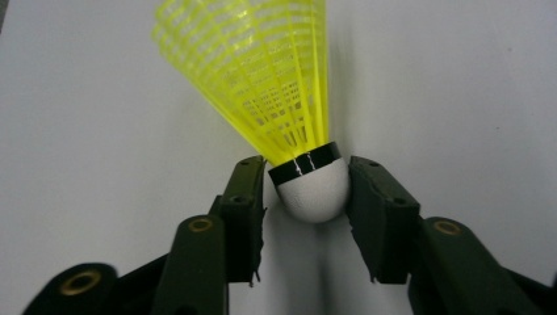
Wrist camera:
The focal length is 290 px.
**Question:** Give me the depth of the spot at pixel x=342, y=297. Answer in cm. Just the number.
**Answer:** 10.3

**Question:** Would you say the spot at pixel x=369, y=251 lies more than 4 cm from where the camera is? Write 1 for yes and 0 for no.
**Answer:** 1

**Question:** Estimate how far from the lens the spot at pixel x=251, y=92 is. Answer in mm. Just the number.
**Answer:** 90

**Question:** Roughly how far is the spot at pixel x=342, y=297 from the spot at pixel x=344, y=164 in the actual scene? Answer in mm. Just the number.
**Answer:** 50

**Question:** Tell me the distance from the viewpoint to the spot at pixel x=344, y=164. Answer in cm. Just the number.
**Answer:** 9.1

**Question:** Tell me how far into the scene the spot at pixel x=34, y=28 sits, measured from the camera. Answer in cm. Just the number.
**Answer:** 16.4

